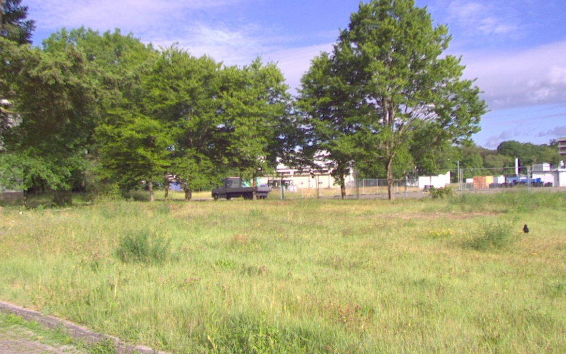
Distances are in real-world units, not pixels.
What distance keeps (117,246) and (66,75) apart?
985 cm

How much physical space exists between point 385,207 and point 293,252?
14.9 meters

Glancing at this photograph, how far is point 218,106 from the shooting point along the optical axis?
105 ft

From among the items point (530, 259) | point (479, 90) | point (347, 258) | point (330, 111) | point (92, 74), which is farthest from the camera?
point (330, 111)

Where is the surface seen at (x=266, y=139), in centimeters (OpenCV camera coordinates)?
(-114, -244, 3269)

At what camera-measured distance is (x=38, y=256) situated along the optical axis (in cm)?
869

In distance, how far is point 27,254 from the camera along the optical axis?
27.9 feet

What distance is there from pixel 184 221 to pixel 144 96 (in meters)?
19.6

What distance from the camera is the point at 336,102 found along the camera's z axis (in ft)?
102

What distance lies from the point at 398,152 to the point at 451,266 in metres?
17.1

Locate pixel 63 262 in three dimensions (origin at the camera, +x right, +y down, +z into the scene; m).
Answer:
(-3.81, 1.44, 8.24)

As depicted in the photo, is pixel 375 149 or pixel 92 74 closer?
pixel 92 74

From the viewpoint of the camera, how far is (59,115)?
73.7ft

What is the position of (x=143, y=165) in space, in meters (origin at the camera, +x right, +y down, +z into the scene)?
(-9.70, -0.78, 33.35)

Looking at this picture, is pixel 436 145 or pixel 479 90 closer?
pixel 479 90

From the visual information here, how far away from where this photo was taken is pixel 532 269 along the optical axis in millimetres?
7964

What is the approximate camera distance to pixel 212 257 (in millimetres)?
9250

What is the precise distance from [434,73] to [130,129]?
60.3 ft

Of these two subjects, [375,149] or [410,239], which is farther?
[375,149]

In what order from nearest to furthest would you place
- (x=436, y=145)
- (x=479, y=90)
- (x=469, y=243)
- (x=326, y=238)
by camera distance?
(x=469, y=243), (x=326, y=238), (x=479, y=90), (x=436, y=145)

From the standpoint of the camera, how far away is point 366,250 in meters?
9.72

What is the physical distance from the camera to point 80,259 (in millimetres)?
8543

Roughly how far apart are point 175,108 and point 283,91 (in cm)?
973
